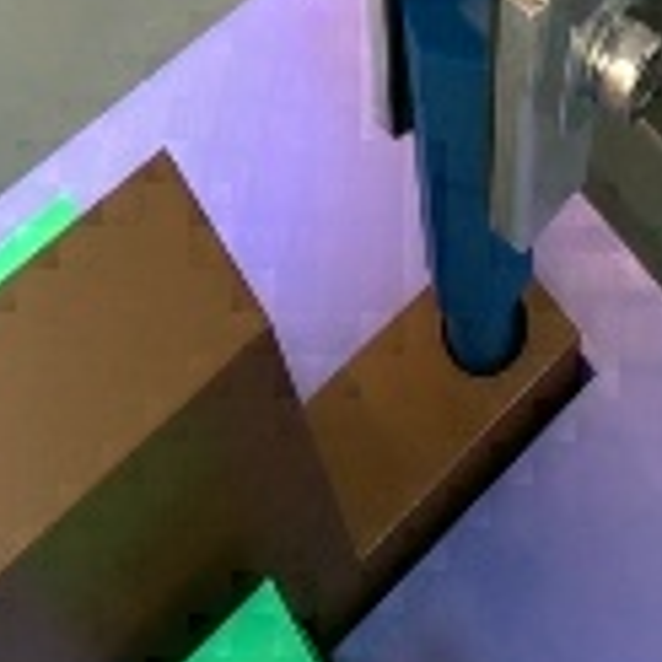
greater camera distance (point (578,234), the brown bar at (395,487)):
point (578,234)
